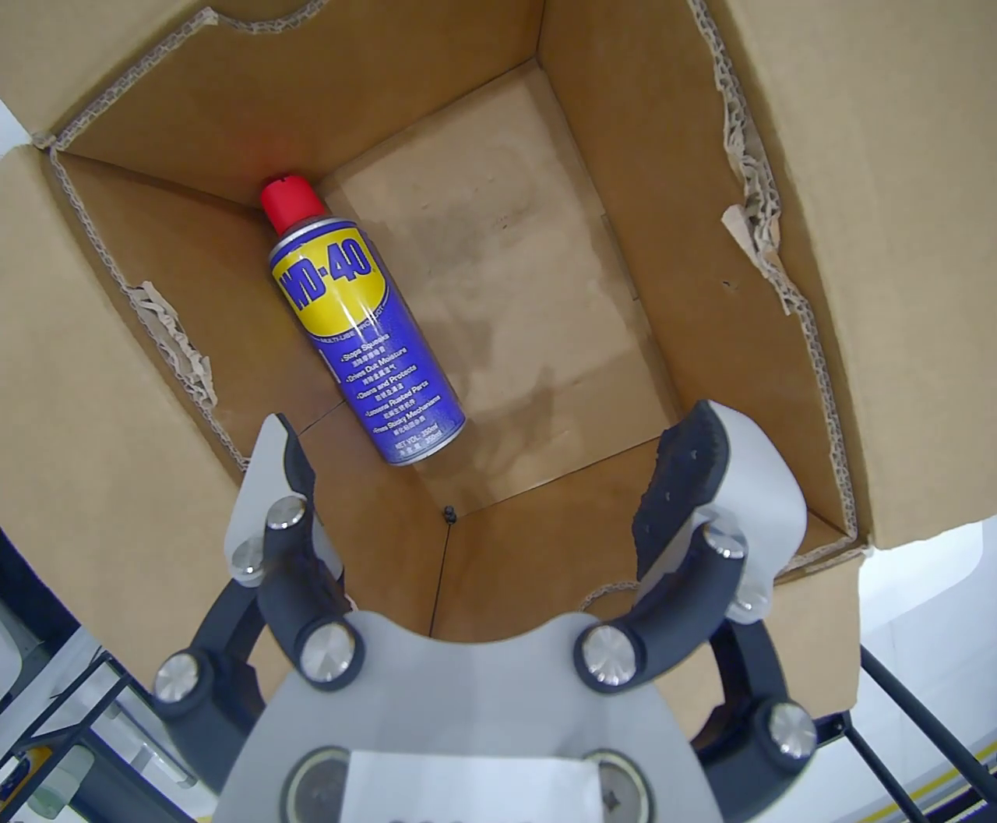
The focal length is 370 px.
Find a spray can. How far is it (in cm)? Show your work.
Location: (362, 329)
Edge pixels: (274, 180), (435, 452)
Size in the image = √((435 − 274)² + (452 − 180)²) = 316 px
Real size ≈ 19.4 cm
Depth = focal length × real size / size in the image = 370 × 19.4 / 316 = 22.7 cm
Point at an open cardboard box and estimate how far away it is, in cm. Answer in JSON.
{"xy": [157, 438], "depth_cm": 14.5}
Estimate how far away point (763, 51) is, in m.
0.11
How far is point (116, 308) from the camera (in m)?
0.13
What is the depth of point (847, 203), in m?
0.12
